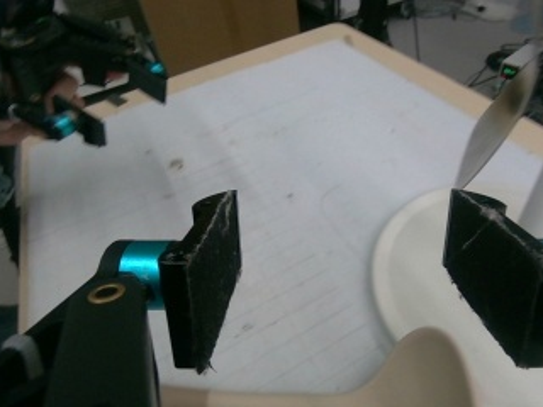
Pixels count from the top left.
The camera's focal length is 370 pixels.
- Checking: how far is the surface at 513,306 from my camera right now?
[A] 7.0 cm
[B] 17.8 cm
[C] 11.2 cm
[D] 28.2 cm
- A
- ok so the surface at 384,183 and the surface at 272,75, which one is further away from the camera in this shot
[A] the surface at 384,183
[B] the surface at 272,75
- B
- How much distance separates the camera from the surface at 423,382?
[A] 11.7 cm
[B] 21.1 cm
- B
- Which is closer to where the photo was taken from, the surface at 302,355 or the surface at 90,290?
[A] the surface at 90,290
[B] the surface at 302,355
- A
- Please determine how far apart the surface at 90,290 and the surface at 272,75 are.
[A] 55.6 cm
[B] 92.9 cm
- A
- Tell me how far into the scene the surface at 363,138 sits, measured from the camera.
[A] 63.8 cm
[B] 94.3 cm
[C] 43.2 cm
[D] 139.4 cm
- C
